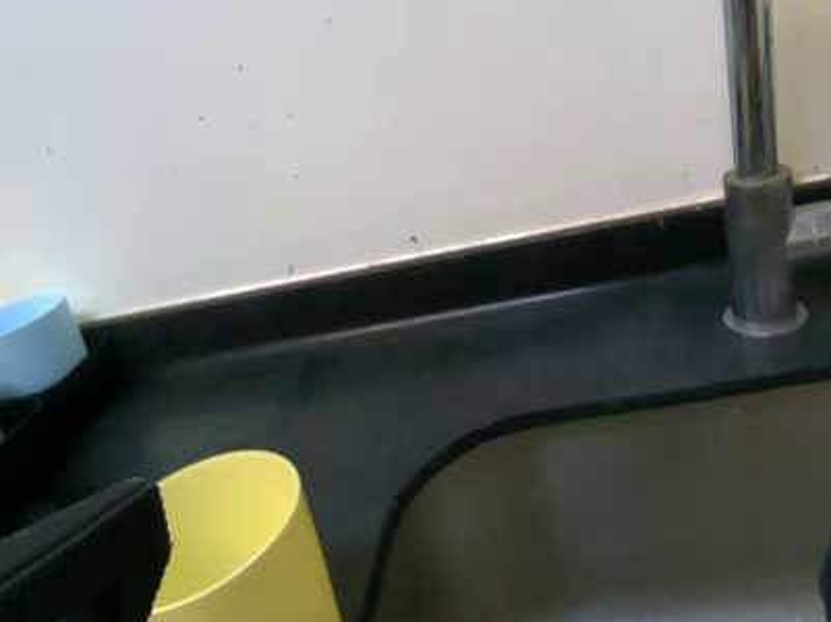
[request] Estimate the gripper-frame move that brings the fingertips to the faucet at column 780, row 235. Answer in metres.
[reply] right: 0.153 m / down: 0.072 m / forward: 0.279 m
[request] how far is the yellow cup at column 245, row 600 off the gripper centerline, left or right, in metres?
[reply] left: 0.080 m
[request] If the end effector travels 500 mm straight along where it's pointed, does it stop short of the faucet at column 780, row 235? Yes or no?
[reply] no
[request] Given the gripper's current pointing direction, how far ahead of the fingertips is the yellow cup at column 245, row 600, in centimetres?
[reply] 7.0 cm
